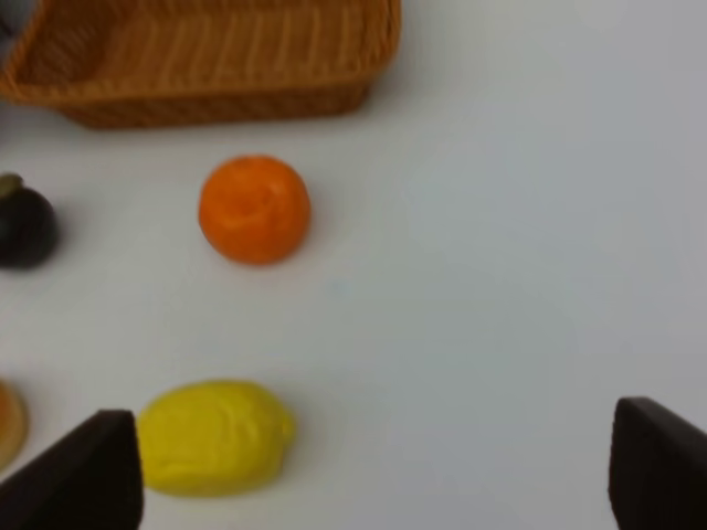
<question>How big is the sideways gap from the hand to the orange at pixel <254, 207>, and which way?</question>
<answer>5.5 centimetres to the left</answer>
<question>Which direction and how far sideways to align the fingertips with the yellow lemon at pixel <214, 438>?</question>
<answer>6.4 centimetres to the left</answer>
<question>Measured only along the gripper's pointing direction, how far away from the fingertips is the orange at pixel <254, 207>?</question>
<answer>about 29.3 centimetres</answer>
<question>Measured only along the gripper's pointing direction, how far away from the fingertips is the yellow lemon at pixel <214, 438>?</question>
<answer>about 16.6 centimetres</answer>
